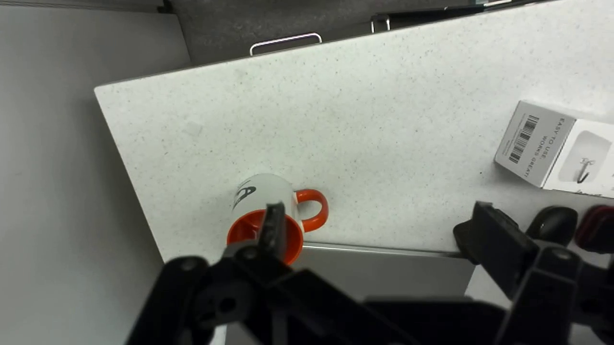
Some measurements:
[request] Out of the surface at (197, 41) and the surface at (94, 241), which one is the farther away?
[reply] the surface at (197, 41)
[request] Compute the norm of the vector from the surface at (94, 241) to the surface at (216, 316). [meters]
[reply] around 0.439 metres
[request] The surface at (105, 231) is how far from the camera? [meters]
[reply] around 0.492 metres
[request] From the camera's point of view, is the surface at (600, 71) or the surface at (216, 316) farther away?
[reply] the surface at (600, 71)
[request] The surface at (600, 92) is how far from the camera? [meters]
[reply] around 0.464 metres
